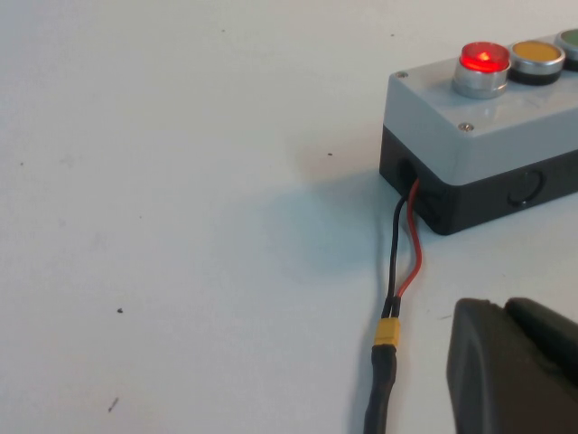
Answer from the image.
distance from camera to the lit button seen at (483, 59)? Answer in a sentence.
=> From the viewpoint of this photo, the lit button seen at (483, 59) is 27.3 centimetres away.
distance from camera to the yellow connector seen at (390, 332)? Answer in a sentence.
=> From the viewpoint of this photo, the yellow connector seen at (390, 332) is 24.5 centimetres away.
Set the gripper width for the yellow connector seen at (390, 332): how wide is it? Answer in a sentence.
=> A gripper closing on the yellow connector seen at (390, 332) needs an opening of about 1.0 centimetres.
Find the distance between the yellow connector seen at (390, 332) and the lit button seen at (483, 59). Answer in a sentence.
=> The straight-line distance between the yellow connector seen at (390, 332) and the lit button seen at (483, 59) is 14.2 centimetres.
